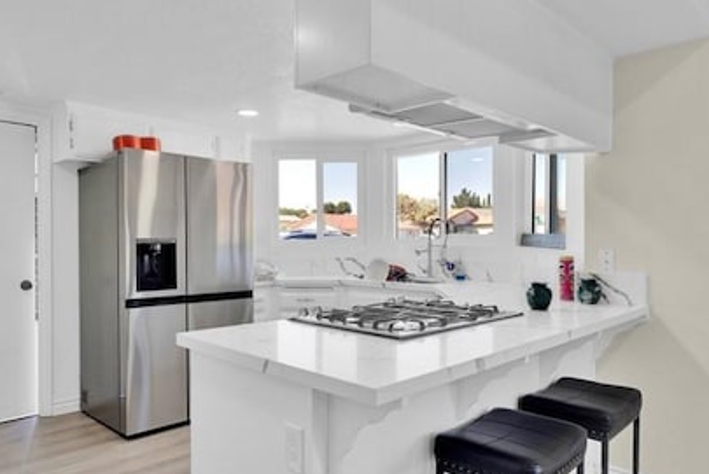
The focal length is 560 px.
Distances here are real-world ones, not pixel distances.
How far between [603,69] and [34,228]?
3.76 metres

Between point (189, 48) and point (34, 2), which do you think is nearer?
point (34, 2)

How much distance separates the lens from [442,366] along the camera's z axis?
145cm

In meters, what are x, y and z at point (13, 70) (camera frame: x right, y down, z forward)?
(-1.86, -0.91, 3.13)

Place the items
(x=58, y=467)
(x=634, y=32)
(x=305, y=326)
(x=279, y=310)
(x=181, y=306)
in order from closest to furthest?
1. (x=305, y=326)
2. (x=634, y=32)
3. (x=58, y=467)
4. (x=181, y=306)
5. (x=279, y=310)

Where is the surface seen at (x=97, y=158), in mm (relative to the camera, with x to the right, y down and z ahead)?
(-1744, -533, 3871)

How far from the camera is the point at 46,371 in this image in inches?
156

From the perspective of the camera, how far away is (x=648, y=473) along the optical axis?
262cm

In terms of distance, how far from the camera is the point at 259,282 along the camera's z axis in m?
4.78

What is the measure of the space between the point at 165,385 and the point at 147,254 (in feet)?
2.84

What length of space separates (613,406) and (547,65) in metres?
1.33

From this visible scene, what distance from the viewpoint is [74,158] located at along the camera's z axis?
12.6 ft

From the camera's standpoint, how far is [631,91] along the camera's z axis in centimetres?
270

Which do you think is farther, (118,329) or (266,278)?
(266,278)

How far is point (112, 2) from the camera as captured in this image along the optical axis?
2.25 metres

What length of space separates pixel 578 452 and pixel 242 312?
111 inches

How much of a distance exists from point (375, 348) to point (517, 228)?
291 cm

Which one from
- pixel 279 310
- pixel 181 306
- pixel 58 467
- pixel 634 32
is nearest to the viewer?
pixel 634 32

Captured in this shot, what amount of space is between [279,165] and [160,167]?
1.79 metres

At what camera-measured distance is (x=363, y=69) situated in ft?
4.93

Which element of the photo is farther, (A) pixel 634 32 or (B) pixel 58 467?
(B) pixel 58 467

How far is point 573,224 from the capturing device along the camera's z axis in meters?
2.97

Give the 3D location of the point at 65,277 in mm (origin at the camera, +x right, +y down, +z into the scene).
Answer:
(-2045, 288, 4040)
